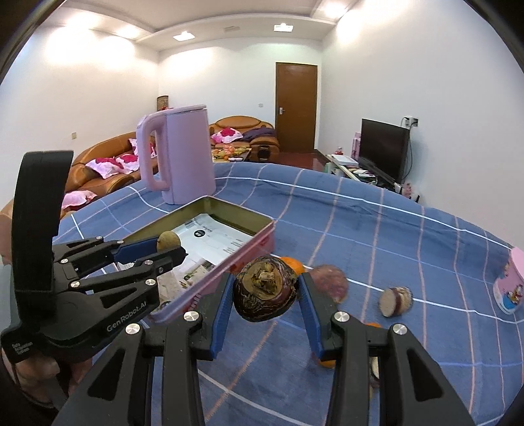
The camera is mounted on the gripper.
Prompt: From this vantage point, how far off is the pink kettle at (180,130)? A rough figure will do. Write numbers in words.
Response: Fourteen inches

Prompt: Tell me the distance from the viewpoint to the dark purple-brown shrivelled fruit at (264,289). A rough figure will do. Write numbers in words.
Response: Four inches

